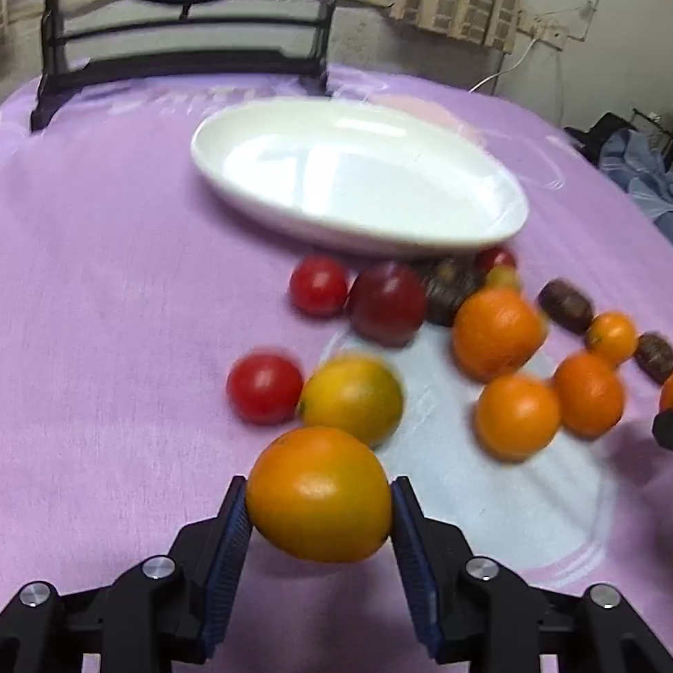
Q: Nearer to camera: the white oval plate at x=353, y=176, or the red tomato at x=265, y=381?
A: the red tomato
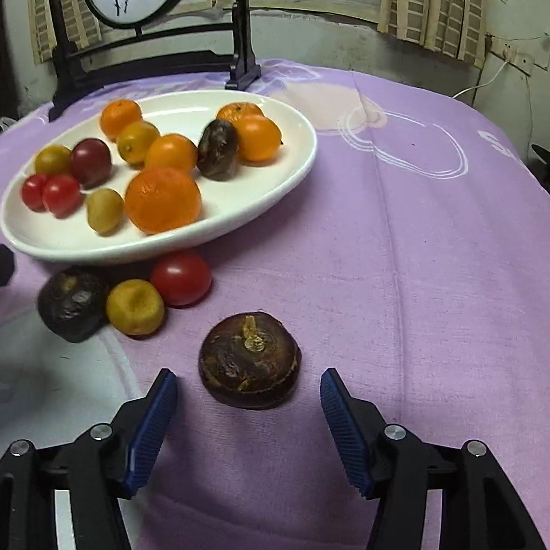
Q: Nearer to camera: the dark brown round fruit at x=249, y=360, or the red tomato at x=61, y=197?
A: the dark brown round fruit
